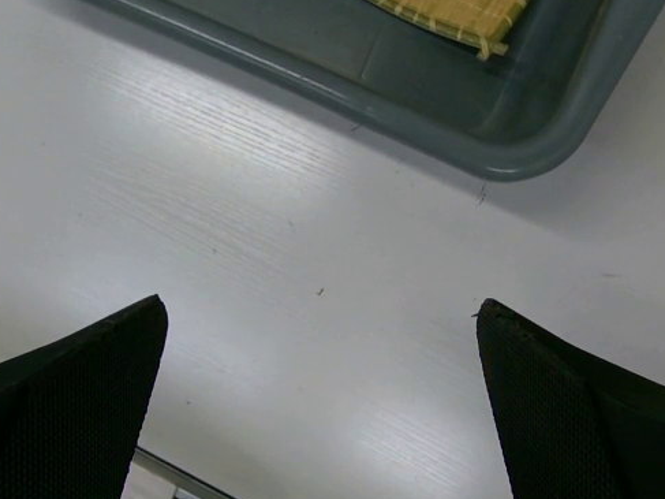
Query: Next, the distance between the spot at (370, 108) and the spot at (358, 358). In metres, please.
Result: 0.235 m
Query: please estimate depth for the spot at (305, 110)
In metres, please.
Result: 0.453 m
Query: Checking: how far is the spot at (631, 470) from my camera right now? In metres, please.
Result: 0.070 m
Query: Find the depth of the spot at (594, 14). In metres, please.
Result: 0.401 m
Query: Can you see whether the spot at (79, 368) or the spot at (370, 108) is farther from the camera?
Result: The spot at (370, 108)
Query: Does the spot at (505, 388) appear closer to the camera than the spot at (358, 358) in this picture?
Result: Yes
